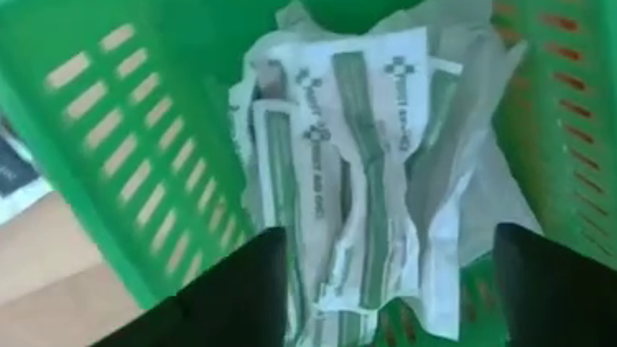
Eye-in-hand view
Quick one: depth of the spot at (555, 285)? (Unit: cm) 7.9 cm
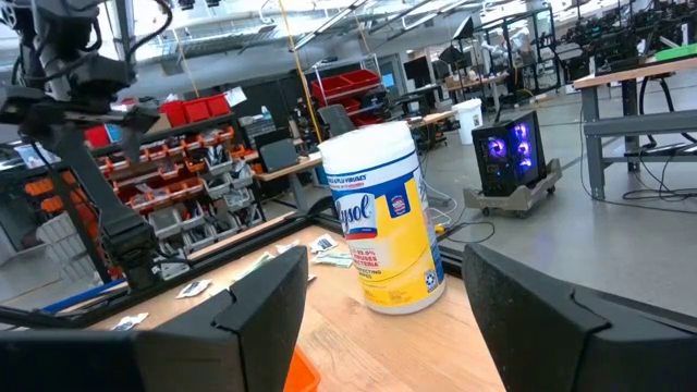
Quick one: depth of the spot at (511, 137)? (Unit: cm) 231.9 cm
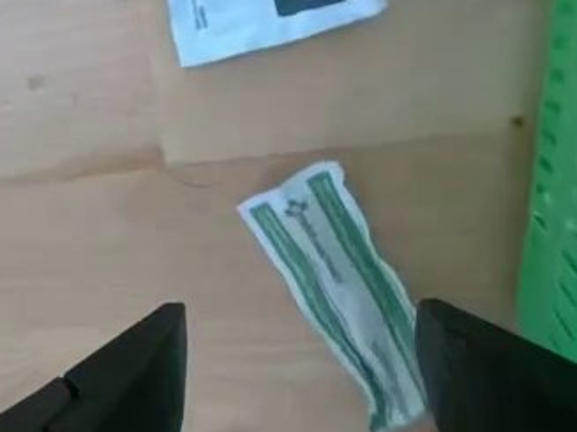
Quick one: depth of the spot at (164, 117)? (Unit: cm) 14.7 cm
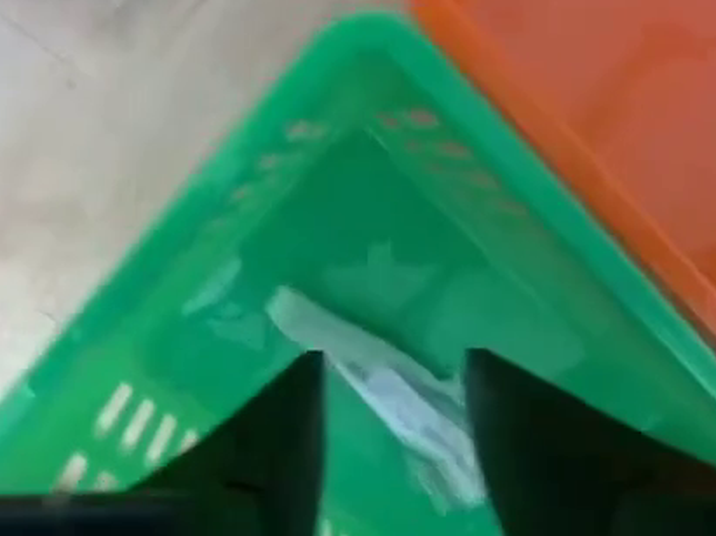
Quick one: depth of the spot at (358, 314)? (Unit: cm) 14.3 cm
